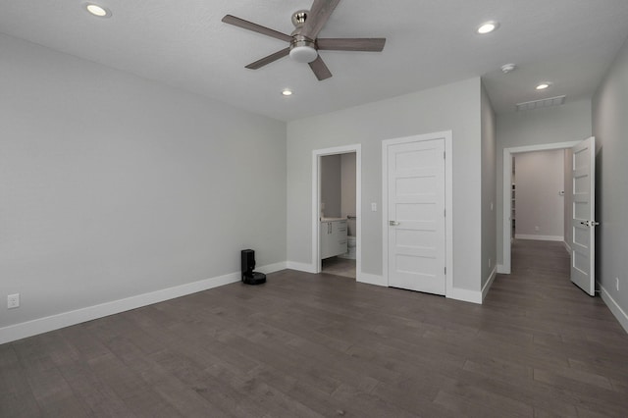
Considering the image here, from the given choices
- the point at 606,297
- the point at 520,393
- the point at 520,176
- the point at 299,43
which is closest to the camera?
the point at 520,393

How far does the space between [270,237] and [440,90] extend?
345 cm

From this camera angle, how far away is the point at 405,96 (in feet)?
13.4

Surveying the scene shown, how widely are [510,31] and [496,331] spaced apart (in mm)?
2722

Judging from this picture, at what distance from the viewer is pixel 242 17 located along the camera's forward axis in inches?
94.4

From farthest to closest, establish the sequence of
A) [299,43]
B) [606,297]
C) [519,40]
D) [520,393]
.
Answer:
[606,297] > [519,40] > [299,43] > [520,393]

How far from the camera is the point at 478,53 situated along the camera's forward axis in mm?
2967

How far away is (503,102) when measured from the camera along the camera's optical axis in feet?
14.7

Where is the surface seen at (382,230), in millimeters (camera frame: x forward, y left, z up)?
(4320, -1004, -311)

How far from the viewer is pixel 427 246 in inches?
155

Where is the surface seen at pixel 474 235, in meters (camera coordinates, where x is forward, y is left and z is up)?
(3.59, -1.97, -0.33)

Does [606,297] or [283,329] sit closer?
[283,329]

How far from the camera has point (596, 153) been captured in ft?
13.1

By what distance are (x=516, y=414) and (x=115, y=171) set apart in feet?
13.3

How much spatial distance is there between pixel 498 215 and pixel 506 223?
176 mm

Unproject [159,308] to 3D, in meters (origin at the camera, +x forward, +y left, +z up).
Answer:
(3.42, 1.80, -1.16)

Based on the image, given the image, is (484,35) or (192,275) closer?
(484,35)

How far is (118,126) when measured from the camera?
3.29 metres

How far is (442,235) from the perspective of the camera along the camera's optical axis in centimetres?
381

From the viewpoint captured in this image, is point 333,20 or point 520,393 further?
point 333,20

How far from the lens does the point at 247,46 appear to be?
2816 millimetres

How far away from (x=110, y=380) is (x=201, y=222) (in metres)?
2.32

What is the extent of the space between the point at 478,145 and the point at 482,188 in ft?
1.76
